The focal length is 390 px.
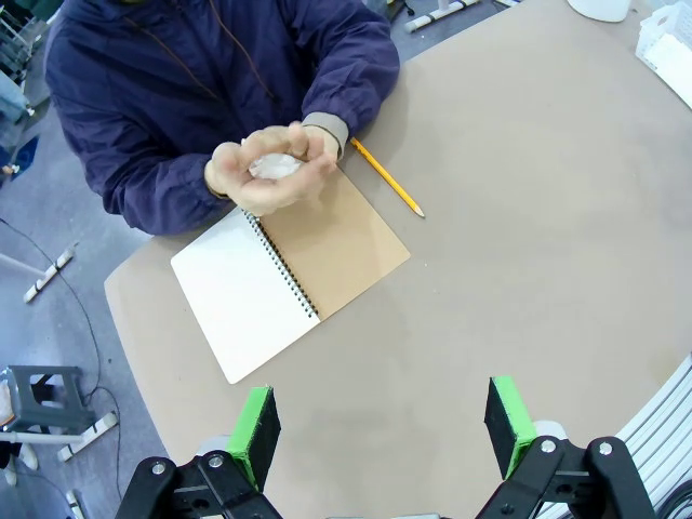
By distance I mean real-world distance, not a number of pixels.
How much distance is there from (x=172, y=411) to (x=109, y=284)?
245 mm

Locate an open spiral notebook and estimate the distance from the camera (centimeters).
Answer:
[258, 291], 49.9 centimeters

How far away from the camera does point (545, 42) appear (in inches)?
20.59

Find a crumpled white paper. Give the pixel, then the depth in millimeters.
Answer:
[276, 167], 376 millimeters

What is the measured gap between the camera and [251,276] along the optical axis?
1.665 feet

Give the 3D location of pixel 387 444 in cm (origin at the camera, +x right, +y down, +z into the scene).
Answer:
(4.8, 20.4, 41.2)

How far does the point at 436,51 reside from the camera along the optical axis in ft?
1.84

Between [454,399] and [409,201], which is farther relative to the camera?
[409,201]

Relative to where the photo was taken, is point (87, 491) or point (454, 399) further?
point (87, 491)

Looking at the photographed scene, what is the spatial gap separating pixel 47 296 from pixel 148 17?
207.3 centimetres

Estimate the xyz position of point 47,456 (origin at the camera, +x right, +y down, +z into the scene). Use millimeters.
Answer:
(-1657, 1063, 1521)

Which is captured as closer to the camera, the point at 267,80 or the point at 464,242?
the point at 464,242

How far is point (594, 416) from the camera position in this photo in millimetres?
364

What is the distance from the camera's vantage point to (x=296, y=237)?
51.3 cm

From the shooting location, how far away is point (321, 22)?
19.97 inches

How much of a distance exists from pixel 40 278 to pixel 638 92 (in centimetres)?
260.5

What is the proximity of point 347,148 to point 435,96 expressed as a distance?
0.15 metres

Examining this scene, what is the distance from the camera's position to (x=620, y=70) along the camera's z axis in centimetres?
47.8

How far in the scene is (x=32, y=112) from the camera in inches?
97.72
